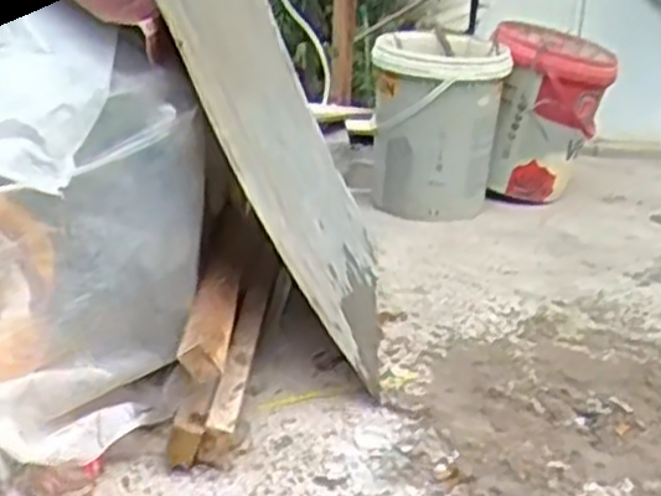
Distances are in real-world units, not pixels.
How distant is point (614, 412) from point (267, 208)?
54.6 cm

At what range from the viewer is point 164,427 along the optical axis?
3.871ft

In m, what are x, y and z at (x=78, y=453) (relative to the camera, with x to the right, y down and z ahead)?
(-0.288, 0.235, 1.056)

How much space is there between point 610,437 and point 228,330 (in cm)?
52.9

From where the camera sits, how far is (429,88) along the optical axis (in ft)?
5.56

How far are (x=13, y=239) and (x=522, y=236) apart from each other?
3.210ft

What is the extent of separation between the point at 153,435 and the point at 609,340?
70.6 cm

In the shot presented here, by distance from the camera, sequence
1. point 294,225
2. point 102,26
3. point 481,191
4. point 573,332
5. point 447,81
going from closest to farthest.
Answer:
point 102,26 < point 294,225 < point 573,332 < point 447,81 < point 481,191

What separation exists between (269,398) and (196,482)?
0.592ft

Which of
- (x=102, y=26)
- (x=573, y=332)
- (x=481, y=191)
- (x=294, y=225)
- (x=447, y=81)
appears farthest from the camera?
(x=481, y=191)

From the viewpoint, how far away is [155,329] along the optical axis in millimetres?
1224

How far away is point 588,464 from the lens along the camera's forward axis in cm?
118.3

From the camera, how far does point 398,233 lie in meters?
1.71

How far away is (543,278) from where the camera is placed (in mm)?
1642

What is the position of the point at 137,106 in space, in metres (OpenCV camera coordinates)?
(-0.230, -0.169, 1.096)

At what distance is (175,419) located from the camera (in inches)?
44.41

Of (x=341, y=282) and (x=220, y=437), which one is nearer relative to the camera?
(x=220, y=437)

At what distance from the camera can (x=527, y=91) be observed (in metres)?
1.76

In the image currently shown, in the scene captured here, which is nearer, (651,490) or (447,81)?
(651,490)

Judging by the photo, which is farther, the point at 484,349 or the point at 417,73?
the point at 417,73

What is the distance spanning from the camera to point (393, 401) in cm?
129.4

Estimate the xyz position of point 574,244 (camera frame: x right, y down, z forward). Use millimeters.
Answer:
(455, -6, 1695)

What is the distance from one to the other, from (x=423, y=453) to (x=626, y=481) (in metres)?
0.26
